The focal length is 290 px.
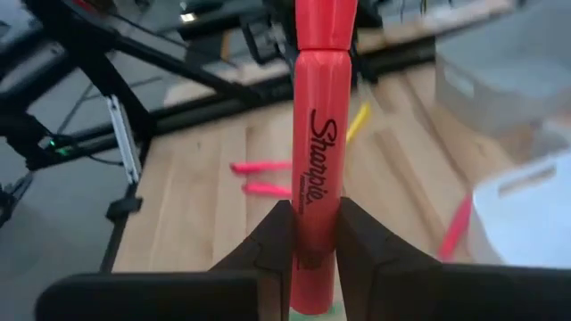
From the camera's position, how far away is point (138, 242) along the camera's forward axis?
1.365 ft

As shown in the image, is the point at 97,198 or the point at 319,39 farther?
the point at 97,198

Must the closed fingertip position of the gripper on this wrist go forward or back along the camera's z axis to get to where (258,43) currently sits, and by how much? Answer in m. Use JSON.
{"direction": "forward", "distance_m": 0.205}

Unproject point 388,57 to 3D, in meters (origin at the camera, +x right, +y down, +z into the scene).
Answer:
(0.198, -0.196, 0.539)

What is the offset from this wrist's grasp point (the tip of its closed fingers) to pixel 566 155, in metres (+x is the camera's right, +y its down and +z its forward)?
(0.251, -0.025, 0.156)

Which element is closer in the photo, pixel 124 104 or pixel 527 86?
pixel 527 86

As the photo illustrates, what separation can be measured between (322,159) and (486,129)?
15.41 inches

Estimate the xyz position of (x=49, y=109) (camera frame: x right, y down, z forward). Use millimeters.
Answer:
(-2318, -530, 2849)

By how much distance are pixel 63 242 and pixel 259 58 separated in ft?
6.05

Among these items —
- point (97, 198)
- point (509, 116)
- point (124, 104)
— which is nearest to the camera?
point (509, 116)

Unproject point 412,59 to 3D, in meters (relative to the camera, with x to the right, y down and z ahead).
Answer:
(0.234, -0.186, 0.517)

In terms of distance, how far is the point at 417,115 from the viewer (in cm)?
44.2

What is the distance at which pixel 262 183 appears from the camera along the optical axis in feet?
1.40

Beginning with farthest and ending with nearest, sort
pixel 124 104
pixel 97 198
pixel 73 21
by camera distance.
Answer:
pixel 97 198, pixel 124 104, pixel 73 21

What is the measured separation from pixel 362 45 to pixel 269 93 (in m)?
0.23

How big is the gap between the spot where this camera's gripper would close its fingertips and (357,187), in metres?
0.29

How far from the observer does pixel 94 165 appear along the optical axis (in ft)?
6.64

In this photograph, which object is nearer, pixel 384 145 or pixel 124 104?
pixel 384 145

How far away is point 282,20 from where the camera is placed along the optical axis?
31.7cm

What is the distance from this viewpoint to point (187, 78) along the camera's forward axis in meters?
0.49

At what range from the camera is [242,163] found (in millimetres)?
467

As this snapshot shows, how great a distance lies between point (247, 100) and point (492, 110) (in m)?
0.38

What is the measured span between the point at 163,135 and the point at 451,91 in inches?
20.10

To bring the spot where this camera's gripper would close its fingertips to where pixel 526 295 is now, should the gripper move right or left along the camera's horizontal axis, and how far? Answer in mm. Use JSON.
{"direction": "right", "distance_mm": 20}

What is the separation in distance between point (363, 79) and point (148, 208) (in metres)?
0.43

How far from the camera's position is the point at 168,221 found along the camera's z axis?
427 millimetres

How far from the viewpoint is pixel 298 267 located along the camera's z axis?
0.10 meters
